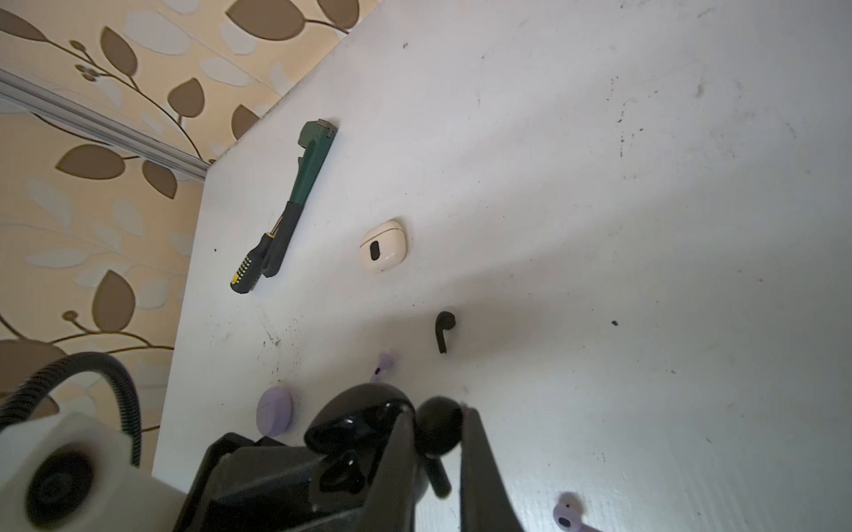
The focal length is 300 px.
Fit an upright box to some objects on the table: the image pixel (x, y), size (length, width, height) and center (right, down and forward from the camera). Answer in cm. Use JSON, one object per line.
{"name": "beige earbud case", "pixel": [383, 247], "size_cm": [4.8, 4.1, 2.4], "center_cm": [-4.1, -1.6, 30.7]}

